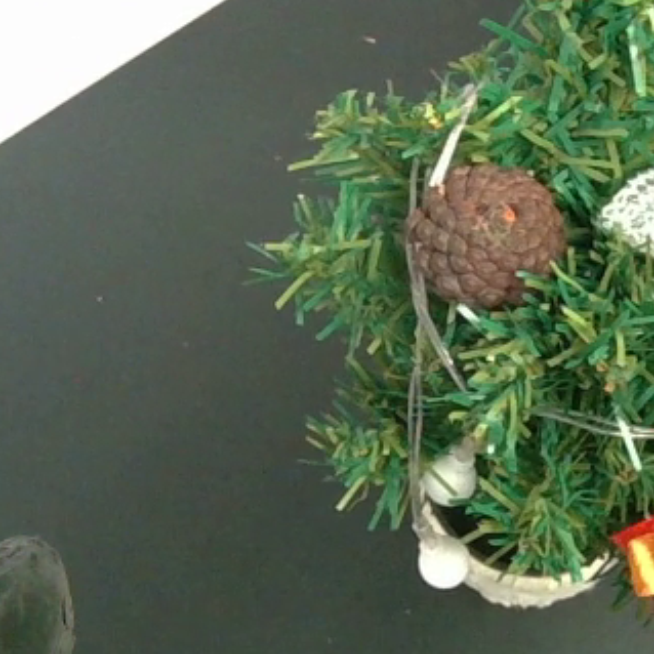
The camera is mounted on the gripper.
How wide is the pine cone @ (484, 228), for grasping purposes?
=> 1.5 inches
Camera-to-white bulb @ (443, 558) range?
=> 9.3 inches
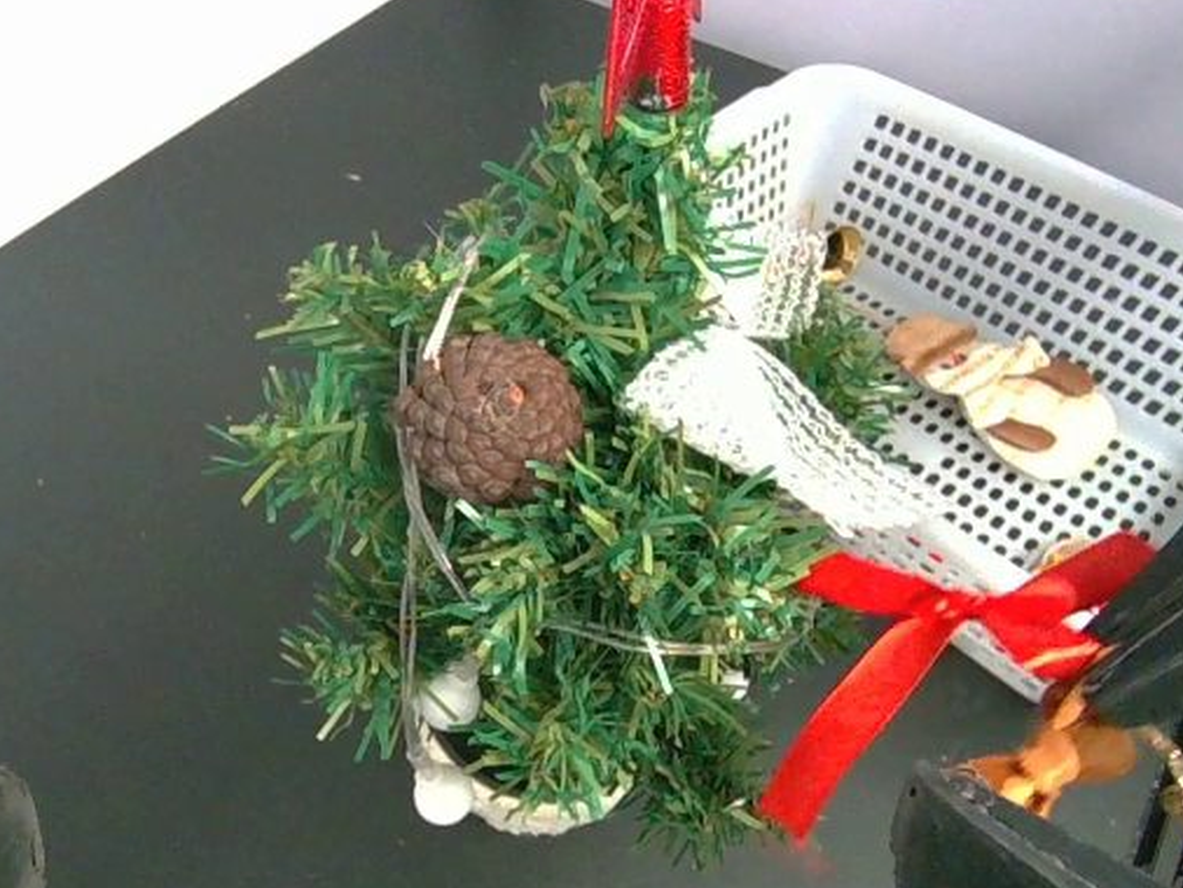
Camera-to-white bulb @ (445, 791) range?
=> 9.2 inches
